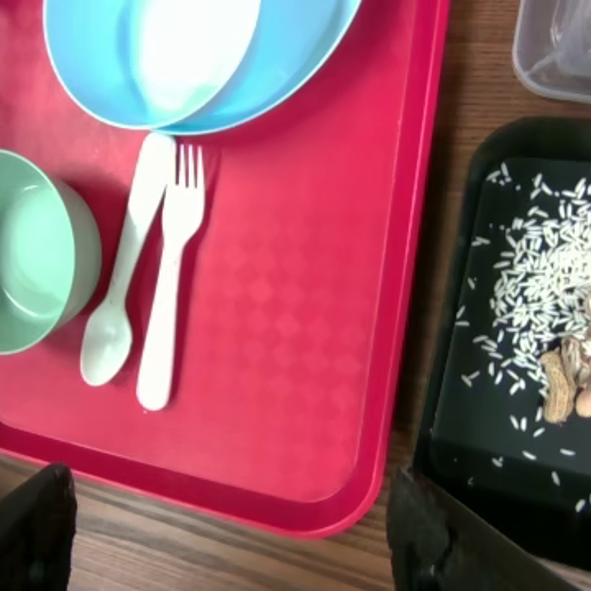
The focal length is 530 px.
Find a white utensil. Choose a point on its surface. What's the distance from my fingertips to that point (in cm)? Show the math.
Where the fingertips would meet: at (228, 489), depth ≈ 9.5 cm
White utensil: at (186, 191), depth ≈ 30.5 cm
Ahead = object depth - fingertip depth = 30.5 - 9.5 = 21.0 cm
Right of the fingertips ≈ -2.5 cm
Down from the fingertips ≈ -9.4 cm
Straight-line distance = √(ahead² + right² + down²) = √(21.0² + (-2.5)² + (-9.4)²) = 23.1 cm
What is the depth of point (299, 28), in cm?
27.2
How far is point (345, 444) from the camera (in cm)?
29.4
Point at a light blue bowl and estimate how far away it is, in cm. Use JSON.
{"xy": [302, 25], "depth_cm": 27.1}
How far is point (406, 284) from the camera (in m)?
0.261
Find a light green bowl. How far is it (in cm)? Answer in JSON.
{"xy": [7, 224], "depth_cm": 35.6}
